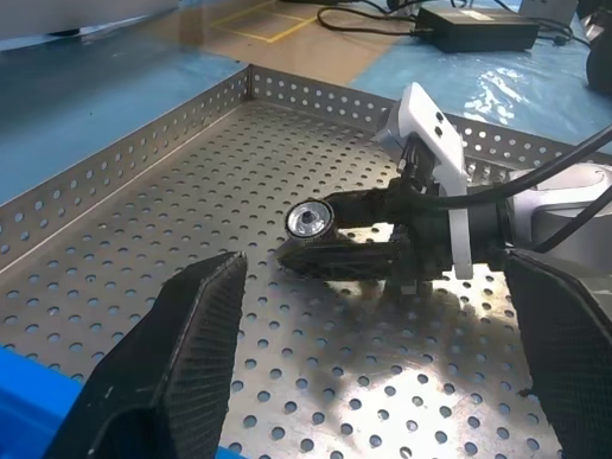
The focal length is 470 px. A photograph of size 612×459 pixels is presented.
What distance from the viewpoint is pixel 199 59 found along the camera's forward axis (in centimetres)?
61.3

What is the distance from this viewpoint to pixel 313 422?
0.224 meters

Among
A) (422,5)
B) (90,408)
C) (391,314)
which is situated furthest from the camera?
(422,5)

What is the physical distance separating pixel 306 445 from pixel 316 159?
0.897 feet

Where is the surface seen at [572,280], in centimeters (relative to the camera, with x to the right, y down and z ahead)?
(4.6, 0.9, 7.8)

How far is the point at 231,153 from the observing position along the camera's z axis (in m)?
0.428

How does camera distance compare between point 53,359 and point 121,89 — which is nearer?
point 53,359

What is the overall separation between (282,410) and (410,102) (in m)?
0.170

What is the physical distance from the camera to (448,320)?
0.922 feet

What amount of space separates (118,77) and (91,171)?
0.820 feet

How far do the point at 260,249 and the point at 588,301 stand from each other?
0.263m

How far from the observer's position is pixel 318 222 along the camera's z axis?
0.309m

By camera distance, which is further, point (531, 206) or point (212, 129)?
point (212, 129)

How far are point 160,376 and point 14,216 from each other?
28.1 centimetres

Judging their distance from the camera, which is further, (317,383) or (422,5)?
(422,5)

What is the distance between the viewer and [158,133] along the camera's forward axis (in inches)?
15.69

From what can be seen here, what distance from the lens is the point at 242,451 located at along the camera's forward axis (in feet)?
0.690

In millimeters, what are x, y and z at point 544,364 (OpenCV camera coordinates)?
(45, 25, 85)

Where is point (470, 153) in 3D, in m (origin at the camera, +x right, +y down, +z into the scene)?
(0.167, -0.077, 0.463)

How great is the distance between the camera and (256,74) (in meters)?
0.514

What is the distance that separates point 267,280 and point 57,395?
151 mm

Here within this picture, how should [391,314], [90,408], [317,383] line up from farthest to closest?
[391,314], [317,383], [90,408]

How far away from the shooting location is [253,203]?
36.8cm
